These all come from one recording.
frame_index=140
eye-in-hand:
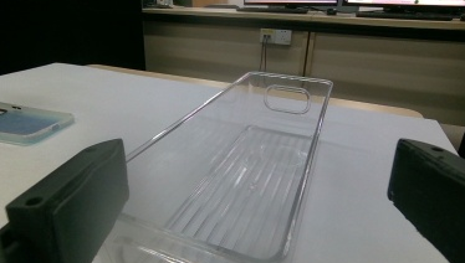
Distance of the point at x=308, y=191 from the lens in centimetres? About 24 cm from the camera.
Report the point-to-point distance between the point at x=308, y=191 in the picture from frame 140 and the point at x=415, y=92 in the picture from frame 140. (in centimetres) My estimate is 146 cm.
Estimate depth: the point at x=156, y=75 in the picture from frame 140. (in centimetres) Roughly 65 cm from the viewpoint.
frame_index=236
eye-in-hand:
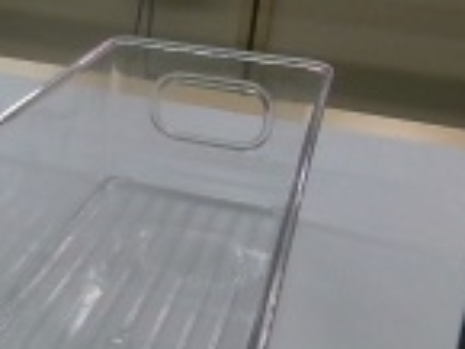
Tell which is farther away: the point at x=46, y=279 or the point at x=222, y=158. That would be the point at x=222, y=158.
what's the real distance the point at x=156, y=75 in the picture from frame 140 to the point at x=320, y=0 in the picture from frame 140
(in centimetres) That's roughly 137 cm.
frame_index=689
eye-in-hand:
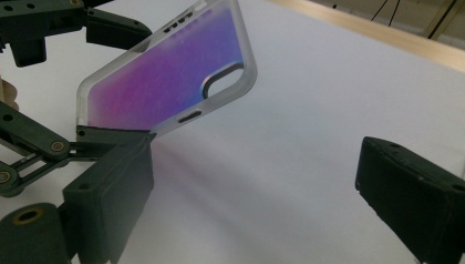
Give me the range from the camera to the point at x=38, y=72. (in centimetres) 31 cm.
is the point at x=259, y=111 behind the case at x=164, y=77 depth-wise yes
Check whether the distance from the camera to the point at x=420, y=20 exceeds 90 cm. yes
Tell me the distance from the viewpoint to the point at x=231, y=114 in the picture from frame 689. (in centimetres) Somewhere near 26 cm.
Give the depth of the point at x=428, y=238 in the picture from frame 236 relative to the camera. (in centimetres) 34 cm.
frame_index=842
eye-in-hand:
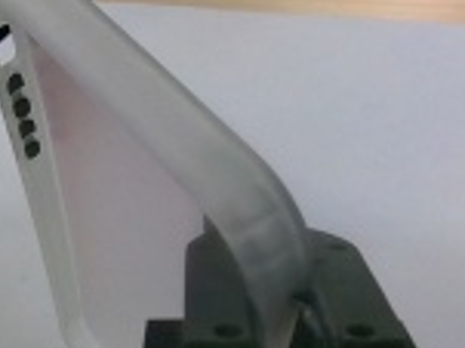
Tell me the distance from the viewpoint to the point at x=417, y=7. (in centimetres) It's 47 cm away.
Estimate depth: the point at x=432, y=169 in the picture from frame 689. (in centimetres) That's 7 cm.
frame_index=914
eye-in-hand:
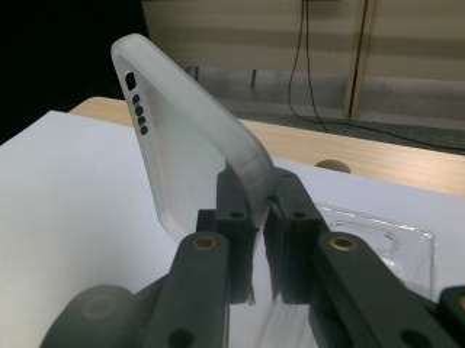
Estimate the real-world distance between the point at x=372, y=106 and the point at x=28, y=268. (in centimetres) ~166 cm
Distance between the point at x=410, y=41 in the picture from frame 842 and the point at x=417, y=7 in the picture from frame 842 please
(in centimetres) 8 cm
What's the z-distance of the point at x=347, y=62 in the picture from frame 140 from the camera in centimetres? Roughly 142 cm.
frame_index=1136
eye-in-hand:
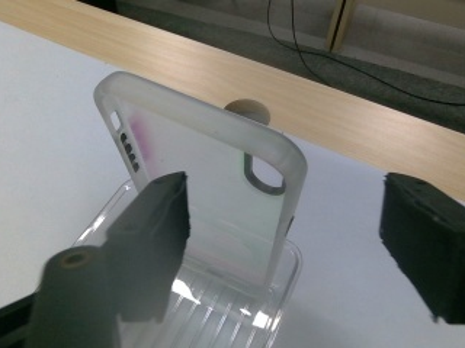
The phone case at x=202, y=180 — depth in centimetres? About 13 cm.
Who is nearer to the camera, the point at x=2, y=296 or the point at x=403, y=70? The point at x=2, y=296 is closest.
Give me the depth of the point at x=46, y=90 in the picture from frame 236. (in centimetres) That's 25 cm.
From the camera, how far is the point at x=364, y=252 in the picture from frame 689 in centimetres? 17 cm.
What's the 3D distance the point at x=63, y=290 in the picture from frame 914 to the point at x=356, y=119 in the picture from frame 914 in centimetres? Close to 157 cm.
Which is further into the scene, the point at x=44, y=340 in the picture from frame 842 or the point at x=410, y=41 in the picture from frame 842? Looks like the point at x=410, y=41 in the picture from frame 842.
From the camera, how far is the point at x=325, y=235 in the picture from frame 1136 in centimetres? I'd estimate 23 cm.
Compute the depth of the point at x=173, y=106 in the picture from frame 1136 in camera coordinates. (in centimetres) Roughly 10 cm.
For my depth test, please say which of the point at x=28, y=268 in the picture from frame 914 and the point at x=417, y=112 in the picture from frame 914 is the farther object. The point at x=417, y=112 in the picture from frame 914.
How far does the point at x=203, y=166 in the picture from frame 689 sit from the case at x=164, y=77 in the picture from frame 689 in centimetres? It's about 9 cm.
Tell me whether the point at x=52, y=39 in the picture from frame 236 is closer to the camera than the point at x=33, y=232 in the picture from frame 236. no
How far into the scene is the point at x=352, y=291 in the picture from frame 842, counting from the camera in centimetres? 9 cm from the camera.
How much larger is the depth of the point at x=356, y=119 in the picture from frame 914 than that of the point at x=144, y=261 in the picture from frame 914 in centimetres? 127 cm.
